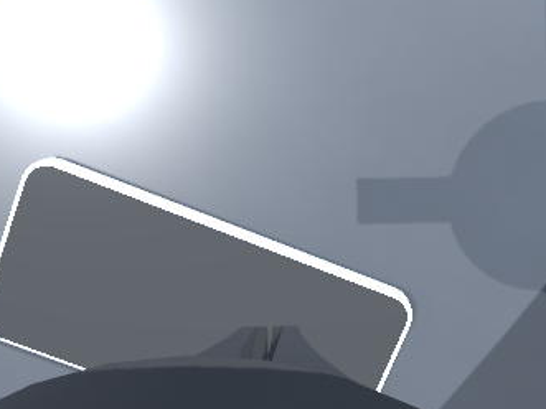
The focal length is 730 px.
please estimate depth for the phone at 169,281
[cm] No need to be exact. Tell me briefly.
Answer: Approximately 28 cm.
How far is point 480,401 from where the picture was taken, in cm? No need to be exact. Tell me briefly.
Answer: Roughly 30 cm from the viewpoint.
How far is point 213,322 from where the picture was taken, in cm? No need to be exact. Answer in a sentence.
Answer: It's 29 cm away.
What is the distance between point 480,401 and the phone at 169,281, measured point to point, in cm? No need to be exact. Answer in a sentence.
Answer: I get 14 cm.
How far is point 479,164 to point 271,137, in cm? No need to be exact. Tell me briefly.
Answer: Around 8 cm, point to point.
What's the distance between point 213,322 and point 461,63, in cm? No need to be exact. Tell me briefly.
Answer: About 14 cm, straight-line.
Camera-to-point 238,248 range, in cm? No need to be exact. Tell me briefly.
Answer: Roughly 28 cm.
